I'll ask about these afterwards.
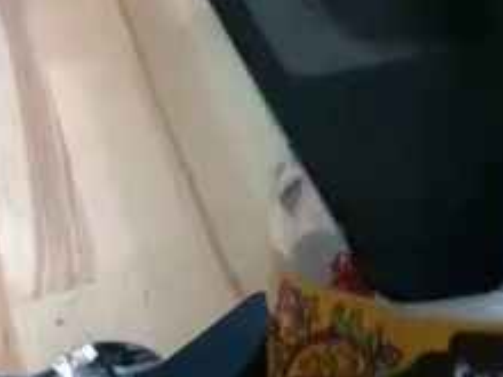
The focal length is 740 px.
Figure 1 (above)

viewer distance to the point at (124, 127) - 0.43 m
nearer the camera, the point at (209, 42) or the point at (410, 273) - The point at (410, 273)
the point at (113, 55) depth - 0.47 m
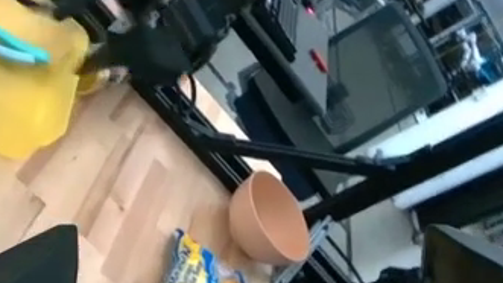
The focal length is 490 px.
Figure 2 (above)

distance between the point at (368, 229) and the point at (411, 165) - 3.13 m
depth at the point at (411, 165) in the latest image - 0.75 m
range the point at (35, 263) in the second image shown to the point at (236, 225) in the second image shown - 0.65 m
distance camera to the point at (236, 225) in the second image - 0.73 m
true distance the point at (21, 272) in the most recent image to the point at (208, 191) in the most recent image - 0.68 m
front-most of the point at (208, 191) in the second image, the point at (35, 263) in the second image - The point at (35, 263) in the second image
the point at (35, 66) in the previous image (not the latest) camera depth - 0.46 m
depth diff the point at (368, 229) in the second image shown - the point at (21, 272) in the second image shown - 3.68 m
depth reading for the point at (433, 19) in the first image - 0.05 m
